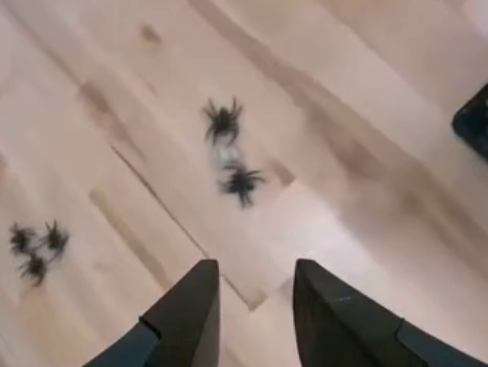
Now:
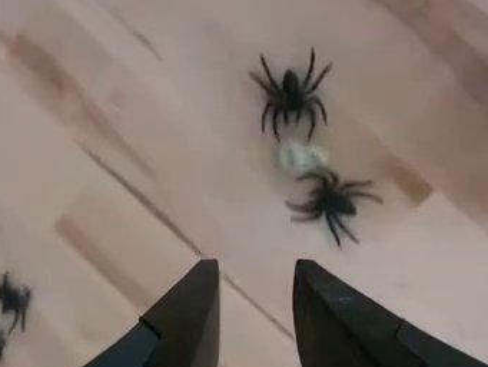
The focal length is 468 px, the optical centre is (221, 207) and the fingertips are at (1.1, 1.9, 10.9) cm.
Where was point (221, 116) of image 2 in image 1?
[186, 131]
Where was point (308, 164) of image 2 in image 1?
[228, 159]
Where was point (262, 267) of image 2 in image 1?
[201, 219]
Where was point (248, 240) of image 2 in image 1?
[195, 203]
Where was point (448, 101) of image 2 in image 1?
[302, 129]
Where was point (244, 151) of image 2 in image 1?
[196, 151]
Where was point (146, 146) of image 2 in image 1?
[145, 146]
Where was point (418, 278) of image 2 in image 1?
[287, 230]
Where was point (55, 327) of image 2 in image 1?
[79, 259]
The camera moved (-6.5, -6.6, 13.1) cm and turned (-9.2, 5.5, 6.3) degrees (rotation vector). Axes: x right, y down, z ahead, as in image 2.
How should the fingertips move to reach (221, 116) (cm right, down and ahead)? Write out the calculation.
Same point in image 1: (186, 131)
Lens distortion: small
Corrected for the turn = (186, 131) rotated by (9.2, -5.5, -6.3) degrees = (125, 57)
Shift in x = 125 - 221 = -96 px
Pixels from centre = 125 - 221 = -96 px
Depth = (focal length * move right - pixels from centre * move ahead) / shift = (468 * (-6.5) - (-96) * 13.1) / (-96) = (-3042 - (-1257.6)) / (-96) = -1784.4 / (-96) = 18.6 cm
Right of the camera = (x - centre x) * depth / focal length = (221 - 221) * 18.6 / 468 = 0.0 cm
Down from the camera = (y - centre y) * depth / focal length = (116 - 207) * 18.6 / 468 = -3.6 cm
Offset = (right, down, depth) - fingertips = (0.0, -3.6, 18.6) - (1.1, 1.9, 10.9) = (-1.1, -5.5, 7.7) cm
Between the fingers? no
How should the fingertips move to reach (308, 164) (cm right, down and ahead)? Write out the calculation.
Same point in image 1: (228, 159)
Lens distortion: small
Corrected for the turn = (228, 159) rotated by (9.2, -5.5, -6.3) degrees = (173, 83)
Shift in x = 173 - 308 = -135 px
Pixels from centre = 173 - 221 = -48 px
Depth = (focal length * move right - pixels from centre * move ahead) / shift = (468 * (-6.5) - (-48) * 13.1) / (-135) = (-3042 - (-628.8)) / (-135) = -2413.2 / (-135) = 17.9 cm
Right of the camera = (x - centre x) * depth / focal length = (308 - 221) * 17.9 / 468 = 3.3 cm
Down from the camera = (y - centre y) * depth / focal length = (164 - 207) * 17.9 / 468 = -1.6 cm
Offset = (right, down, depth) - fingertips = (3.3, -1.6, 17.9) - (1.1, 1.9, 10.9) = (2.2, -3.5, 7.0) cm
Between the fingers? no
